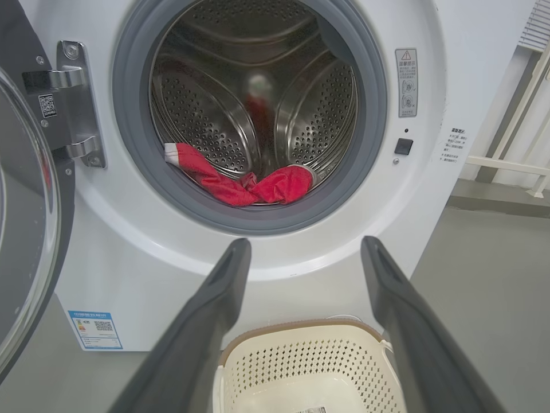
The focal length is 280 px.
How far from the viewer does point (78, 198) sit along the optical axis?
0.377 metres

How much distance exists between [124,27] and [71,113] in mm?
105

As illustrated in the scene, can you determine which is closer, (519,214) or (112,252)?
(112,252)

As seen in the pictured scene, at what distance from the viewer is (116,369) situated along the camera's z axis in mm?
500

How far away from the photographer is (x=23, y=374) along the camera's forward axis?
46.9 cm

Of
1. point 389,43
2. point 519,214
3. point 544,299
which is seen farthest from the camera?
point 519,214

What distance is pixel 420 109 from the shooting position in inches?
13.10

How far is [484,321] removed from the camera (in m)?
0.744

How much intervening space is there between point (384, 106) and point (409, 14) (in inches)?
3.76

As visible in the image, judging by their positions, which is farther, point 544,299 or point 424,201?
point 544,299

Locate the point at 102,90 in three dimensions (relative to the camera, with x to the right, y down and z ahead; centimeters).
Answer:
(-18.7, -12.6, 32.6)

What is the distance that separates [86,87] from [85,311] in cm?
34.3

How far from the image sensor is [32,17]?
0.940ft

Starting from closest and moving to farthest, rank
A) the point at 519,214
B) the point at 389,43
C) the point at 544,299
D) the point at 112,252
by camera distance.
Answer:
the point at 389,43, the point at 112,252, the point at 544,299, the point at 519,214

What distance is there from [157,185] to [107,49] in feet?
0.529

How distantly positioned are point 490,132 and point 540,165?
1.114ft

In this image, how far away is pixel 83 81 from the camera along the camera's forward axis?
1.036 feet

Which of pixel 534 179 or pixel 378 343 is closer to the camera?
pixel 378 343

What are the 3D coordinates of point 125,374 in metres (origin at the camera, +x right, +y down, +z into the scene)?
(-0.261, 0.293, 0.493)

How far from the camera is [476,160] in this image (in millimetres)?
1234

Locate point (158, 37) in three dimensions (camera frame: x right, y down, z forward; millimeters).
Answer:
(-122, -179, 313)

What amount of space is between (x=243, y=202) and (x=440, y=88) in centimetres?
32.5

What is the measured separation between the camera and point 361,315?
1.611 ft
